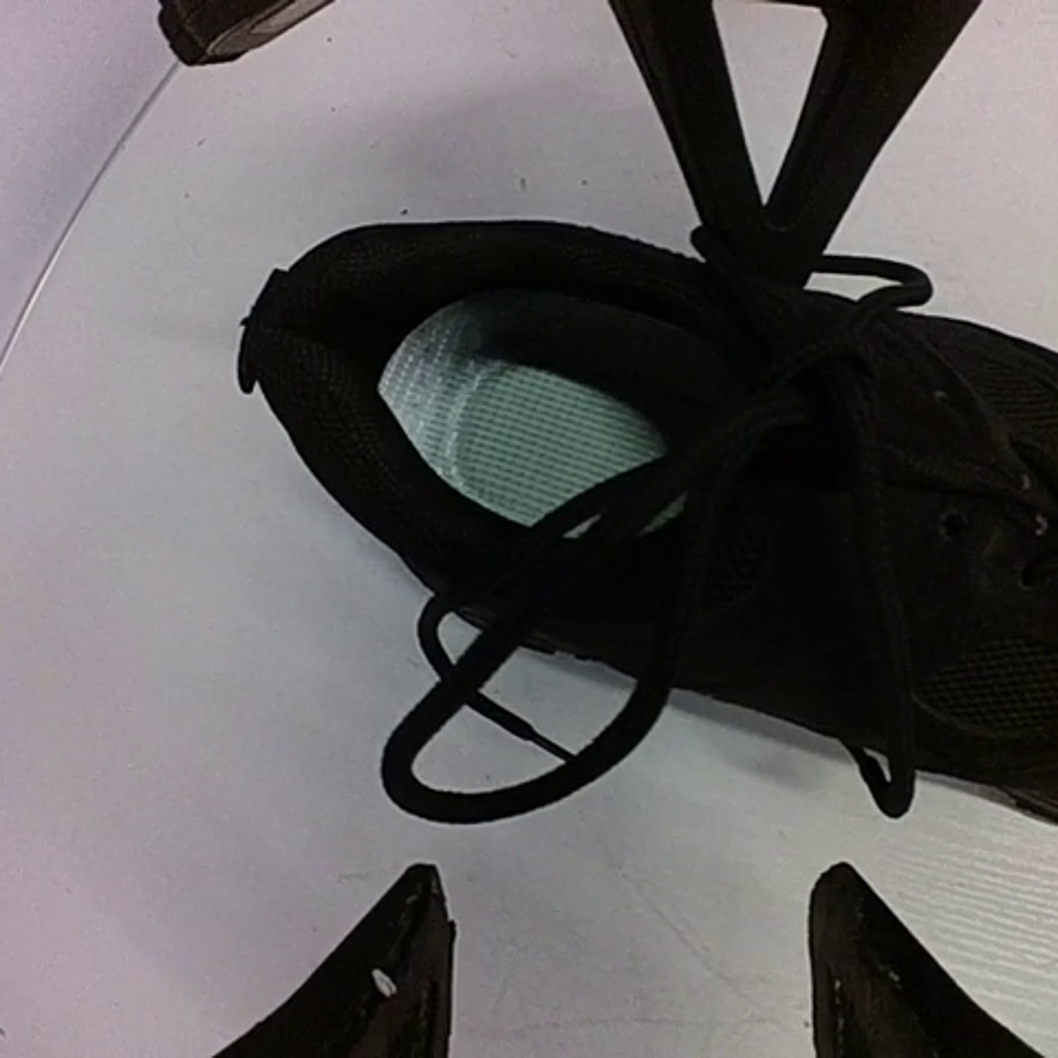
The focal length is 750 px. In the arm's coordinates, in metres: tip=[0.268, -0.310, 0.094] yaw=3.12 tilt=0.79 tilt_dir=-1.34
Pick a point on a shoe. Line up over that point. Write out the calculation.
Shoe: pixel (918, 538)
Going straight down, the gripper lands at: (730, 826)
Error right in the image ≈ 0.042 m
Error up in the image ≈ 0.052 m
Image right, in the arm's axes = (cos(yaw), sin(yaw)) = (cos(3.12), sin(3.12)) = (-1.000, 0.022)
Image up, in the arm's axes = (-sin(yaw), cos(yaw)) = (-0.022, -1.000)
Move = error right · image right + error up · image up = 0.042 · (-1.000, 0.022) + 0.052 · (-0.022, -1.000) = (-0.043, -0.051) m
Target = tip + move = (0.268, -0.310) + (-0.043, -0.051) = (0.225, -0.361) m
Length of the move = √((-0.043)² + (-0.051)²) = 0.067 m
Lined up before the move (within 0.02 m)? 0.067 ≥ 0.02, so no
